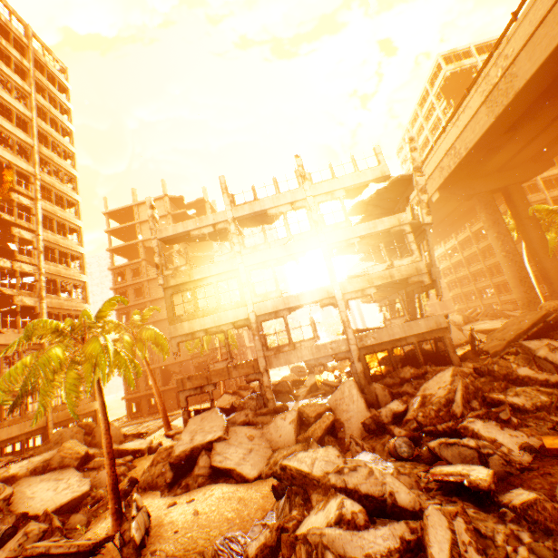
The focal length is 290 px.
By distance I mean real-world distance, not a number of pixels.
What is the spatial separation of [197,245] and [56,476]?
128ft

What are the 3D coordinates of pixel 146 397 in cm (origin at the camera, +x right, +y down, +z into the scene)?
(-1783, 1595, 3918)

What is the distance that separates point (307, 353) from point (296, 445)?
499 cm

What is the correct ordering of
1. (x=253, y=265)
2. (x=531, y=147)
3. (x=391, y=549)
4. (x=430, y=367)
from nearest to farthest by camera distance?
1. (x=391, y=549)
2. (x=430, y=367)
3. (x=253, y=265)
4. (x=531, y=147)

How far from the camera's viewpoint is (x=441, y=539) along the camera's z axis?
12.5 ft

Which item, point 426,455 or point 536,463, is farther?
point 426,455

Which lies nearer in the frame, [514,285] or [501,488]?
[501,488]

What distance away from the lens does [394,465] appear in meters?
7.72

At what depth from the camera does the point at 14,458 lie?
15826 mm

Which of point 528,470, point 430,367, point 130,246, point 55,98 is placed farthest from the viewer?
point 130,246

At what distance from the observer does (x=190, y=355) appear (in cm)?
3956

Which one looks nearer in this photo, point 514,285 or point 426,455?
point 426,455

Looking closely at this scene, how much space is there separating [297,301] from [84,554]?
12310mm

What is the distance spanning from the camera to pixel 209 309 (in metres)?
17.1

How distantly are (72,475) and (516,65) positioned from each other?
33.2m

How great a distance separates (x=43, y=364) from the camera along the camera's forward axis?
1008cm

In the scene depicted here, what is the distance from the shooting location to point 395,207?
70.8 ft

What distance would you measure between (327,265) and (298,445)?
9092mm

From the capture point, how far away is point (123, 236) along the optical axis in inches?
1863

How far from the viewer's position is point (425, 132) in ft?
180

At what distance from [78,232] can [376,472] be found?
33.9 m

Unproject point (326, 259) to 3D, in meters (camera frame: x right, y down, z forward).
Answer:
(2.70, -1.16, 16.70)

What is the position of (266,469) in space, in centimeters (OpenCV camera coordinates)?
(-49, 720, 1108)
